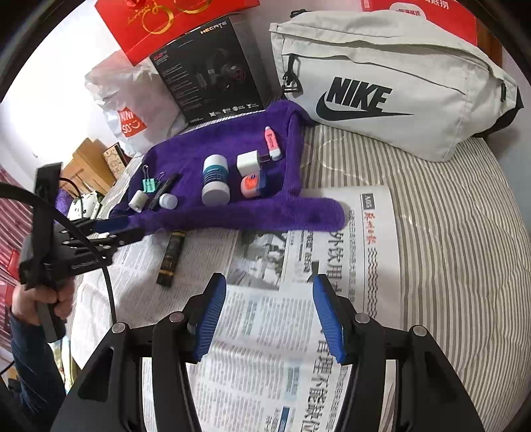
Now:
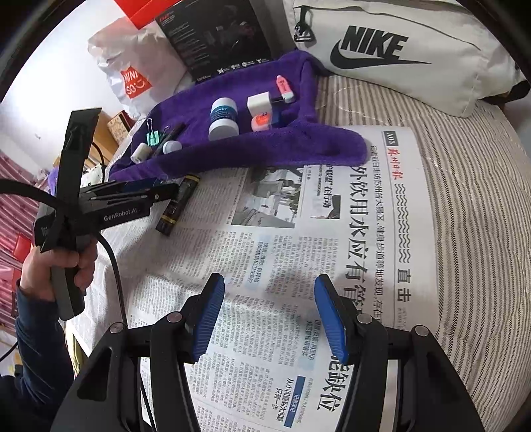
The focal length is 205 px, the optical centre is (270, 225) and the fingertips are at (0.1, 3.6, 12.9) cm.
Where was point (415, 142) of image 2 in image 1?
[391, 202]
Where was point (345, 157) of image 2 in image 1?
[324, 224]
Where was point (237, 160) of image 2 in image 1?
[228, 224]
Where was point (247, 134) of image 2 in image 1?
[237, 203]
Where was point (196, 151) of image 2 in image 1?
[192, 213]
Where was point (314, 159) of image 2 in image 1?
[297, 226]
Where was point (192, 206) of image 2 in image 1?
[189, 264]
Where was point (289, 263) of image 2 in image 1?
[275, 320]
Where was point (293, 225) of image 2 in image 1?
[278, 288]
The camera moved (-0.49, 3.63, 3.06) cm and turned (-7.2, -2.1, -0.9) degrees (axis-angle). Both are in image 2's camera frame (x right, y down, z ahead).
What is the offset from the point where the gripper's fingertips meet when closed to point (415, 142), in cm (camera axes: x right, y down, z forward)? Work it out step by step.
In image 1: (391, 202)
Lens distortion: too large to triangulate
Depth ≈ 14.9 cm
Right of the camera ≈ 14.1 cm
Down from the camera ≈ -8.1 cm
From the fingertips = (right, down, depth) - fingertips = (14.1, -8.1, 14.9) - (0.1, 3.6, 12.9) = (14.0, -11.7, 2.0) cm
If I closed now, would that point be between the fingertips? no
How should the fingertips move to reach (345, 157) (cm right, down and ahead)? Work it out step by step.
In image 1: (324, 224)
Lens distortion: too large to triangulate
Depth ≈ 16.7 cm
Right of the camera ≈ 6.7 cm
Down from the camera ≈ -6.2 cm
From the fingertips = (right, down, depth) - fingertips = (6.7, -6.2, 16.7) - (0.1, 3.6, 12.9) = (6.6, -9.8, 3.8) cm
If I closed now, would that point be between the fingertips? no
